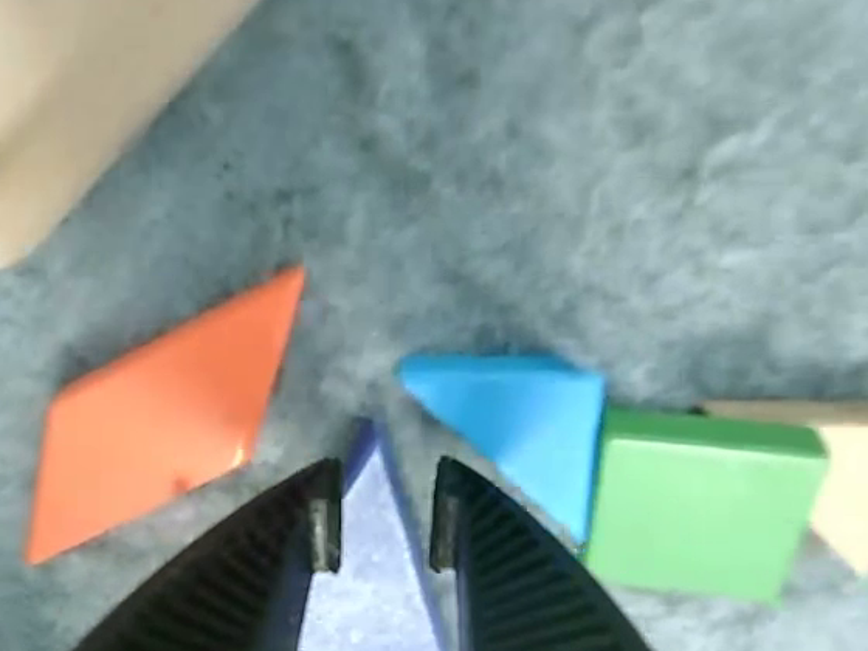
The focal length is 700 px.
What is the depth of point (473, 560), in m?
0.097
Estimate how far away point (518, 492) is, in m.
0.135
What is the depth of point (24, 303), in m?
0.119
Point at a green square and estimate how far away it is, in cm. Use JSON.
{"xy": [704, 496], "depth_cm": 11.8}
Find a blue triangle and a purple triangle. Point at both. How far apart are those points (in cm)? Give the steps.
Blue triangle: at (520, 420), depth ~ 11.8 cm
Purple triangle: at (375, 575), depth ~ 13.4 cm
Difference in the image plane ~ 4.0 cm
Depth difference = 13.4 - 11.8 = 1.6 cm
Distance = sqrt(difference in the image plane**2 + depth difference**2) = sqrt(4.0**2 + 1.6**2) = 4.3 cm
